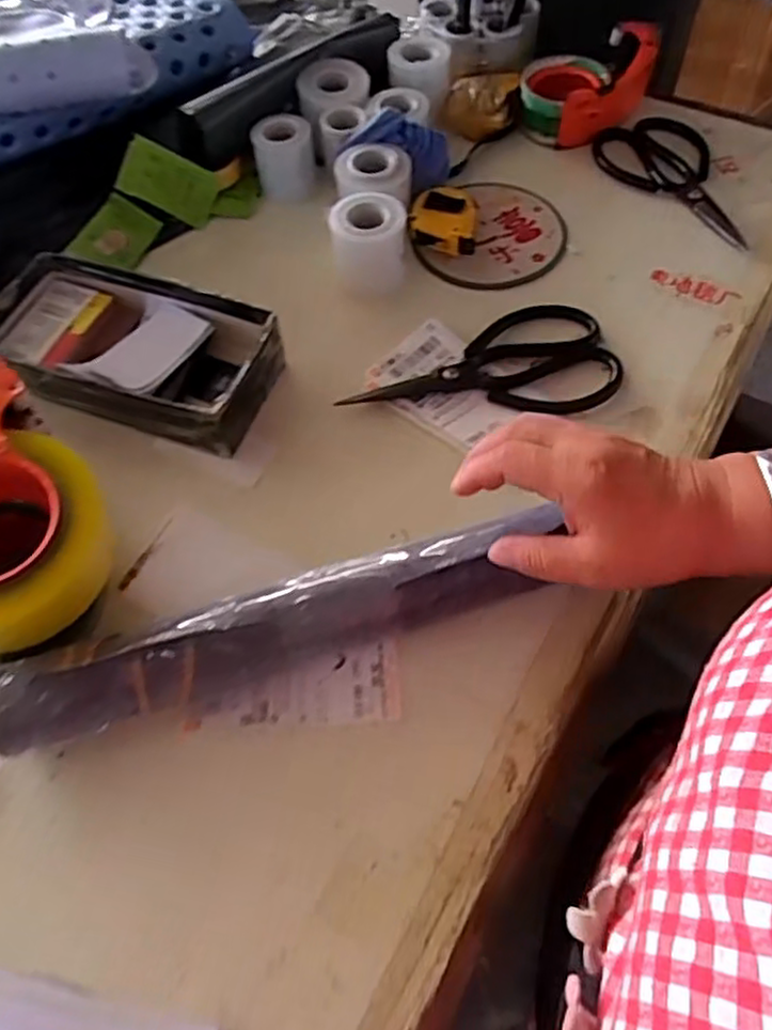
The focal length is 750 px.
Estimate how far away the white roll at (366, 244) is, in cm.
61.9
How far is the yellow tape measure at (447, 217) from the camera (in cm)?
64.9
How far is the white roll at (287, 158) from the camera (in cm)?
68.3
